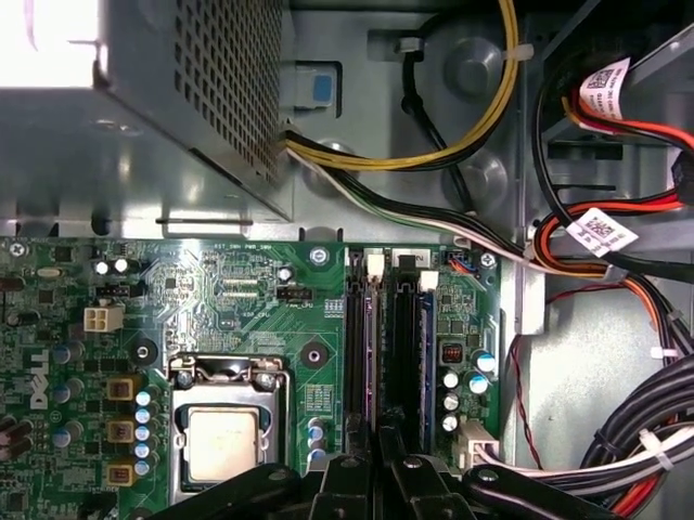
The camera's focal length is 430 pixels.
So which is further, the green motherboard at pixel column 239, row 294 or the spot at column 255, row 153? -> The green motherboard at pixel column 239, row 294
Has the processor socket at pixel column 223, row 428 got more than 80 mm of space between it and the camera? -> Yes
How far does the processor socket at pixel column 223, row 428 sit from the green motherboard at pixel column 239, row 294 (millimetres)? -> Approximately 57 mm
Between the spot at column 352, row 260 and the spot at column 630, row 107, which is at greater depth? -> The spot at column 352, row 260
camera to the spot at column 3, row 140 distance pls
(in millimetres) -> Approximately 67 mm
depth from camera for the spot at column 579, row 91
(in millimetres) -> Approximately 137 mm
